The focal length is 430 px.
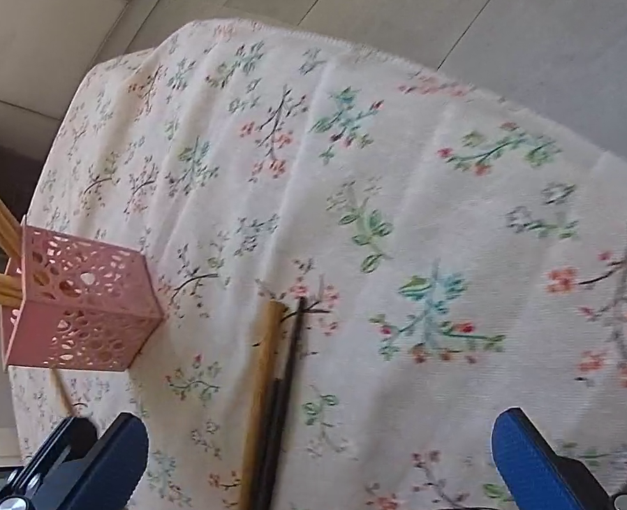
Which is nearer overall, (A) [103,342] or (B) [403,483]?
(B) [403,483]

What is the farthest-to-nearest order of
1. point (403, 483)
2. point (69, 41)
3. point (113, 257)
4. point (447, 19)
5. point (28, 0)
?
point (69, 41) > point (28, 0) > point (447, 19) > point (113, 257) > point (403, 483)

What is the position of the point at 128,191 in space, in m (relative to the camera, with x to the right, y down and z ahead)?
(-0.163, -0.059, 0.353)

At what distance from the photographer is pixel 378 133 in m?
0.204

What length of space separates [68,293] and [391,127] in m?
0.208

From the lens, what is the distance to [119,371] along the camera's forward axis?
311 millimetres

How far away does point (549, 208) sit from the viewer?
0.150 metres

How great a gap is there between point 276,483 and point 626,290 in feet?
0.618

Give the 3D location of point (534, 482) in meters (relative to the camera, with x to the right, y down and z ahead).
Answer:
(0.051, 0.051, 0.079)

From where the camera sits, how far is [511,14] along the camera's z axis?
443mm

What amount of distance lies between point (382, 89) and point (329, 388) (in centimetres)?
15.1

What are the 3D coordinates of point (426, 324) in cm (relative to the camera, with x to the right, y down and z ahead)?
(4.7, 2.8, 17.2)

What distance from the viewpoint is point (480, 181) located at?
16.9cm

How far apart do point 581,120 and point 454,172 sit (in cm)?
31.9

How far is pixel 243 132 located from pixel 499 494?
0.245m

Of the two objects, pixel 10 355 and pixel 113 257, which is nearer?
pixel 10 355

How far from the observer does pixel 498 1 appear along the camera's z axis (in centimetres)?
45.6

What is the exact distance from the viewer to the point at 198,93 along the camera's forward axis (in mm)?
305

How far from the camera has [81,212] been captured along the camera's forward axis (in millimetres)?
389

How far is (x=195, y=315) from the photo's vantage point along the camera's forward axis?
0.262 metres

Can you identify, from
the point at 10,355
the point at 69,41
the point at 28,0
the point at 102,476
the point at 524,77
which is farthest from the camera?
the point at 69,41

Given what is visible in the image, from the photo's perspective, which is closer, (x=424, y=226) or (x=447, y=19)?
(x=424, y=226)

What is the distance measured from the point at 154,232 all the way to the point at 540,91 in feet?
1.375
